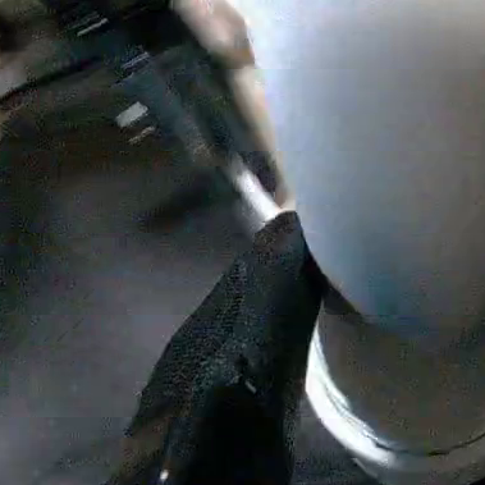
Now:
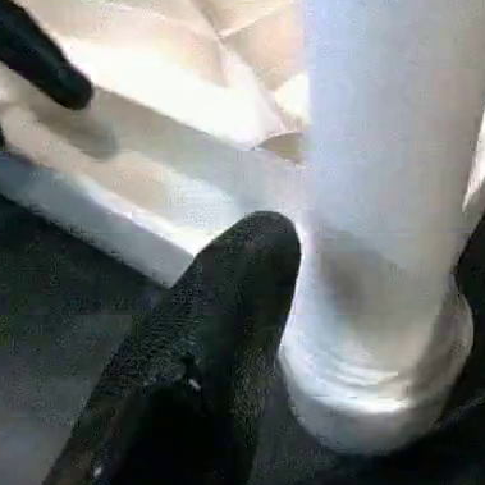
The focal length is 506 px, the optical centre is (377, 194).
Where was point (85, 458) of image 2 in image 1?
on the gripper
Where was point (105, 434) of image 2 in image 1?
on the gripper
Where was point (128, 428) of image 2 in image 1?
on the gripper
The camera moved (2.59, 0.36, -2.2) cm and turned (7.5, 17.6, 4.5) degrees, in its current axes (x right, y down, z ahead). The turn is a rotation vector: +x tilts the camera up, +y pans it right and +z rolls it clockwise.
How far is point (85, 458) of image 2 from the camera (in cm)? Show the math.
Same point in image 1: it moves with the camera, so can't triangulate
Depth by eye ≈ 5.4 cm
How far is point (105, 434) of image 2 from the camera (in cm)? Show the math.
Same point in image 1: it moves with the camera, so can't triangulate
Depth by eye ≈ 5.6 cm
